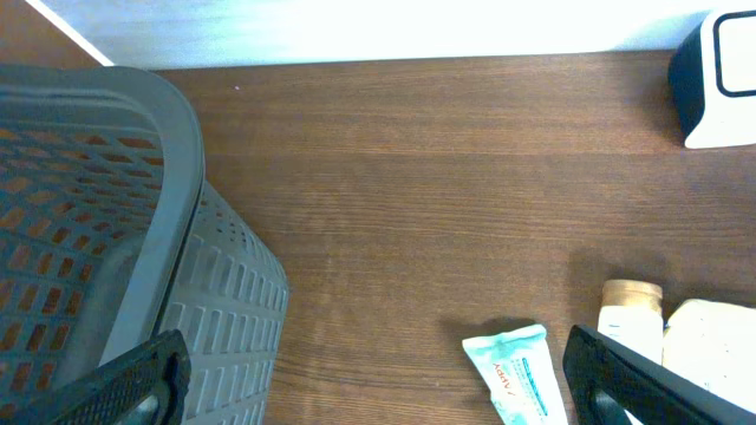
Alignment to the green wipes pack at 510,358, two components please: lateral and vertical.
right: 0.123 m / down: 0.209 m

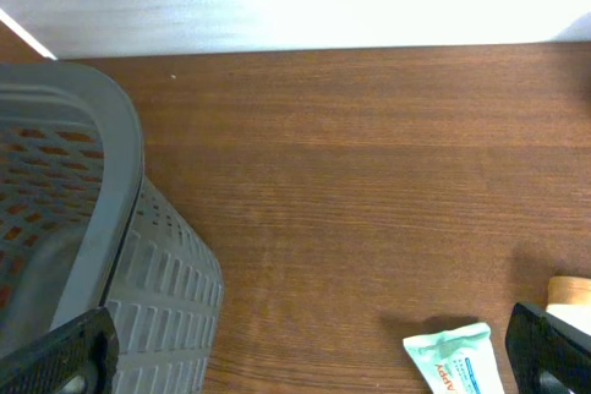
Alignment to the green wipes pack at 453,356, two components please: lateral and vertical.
right: 0.126 m / down: 0.224 m

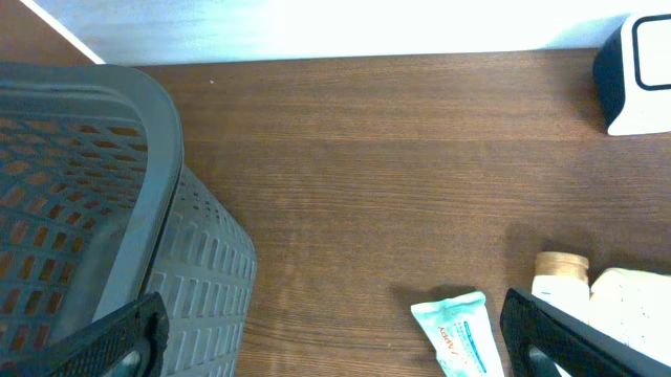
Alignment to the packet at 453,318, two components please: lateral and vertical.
right: 0.124 m / down: 0.210 m

